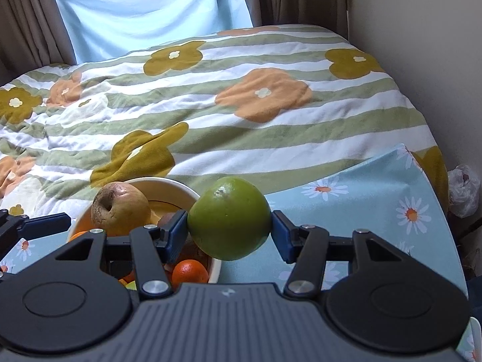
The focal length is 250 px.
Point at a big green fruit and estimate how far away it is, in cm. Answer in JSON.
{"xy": [228, 222], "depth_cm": 12.0}
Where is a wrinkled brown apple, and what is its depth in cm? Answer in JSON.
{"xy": [120, 207], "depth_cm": 23.8}
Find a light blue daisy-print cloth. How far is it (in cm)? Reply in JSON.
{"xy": [386, 194], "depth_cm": 26.6}
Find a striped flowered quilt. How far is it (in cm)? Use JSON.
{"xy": [282, 107], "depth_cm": 66.3}
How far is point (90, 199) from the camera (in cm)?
54.6
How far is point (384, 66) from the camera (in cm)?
88.0
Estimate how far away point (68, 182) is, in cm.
61.3
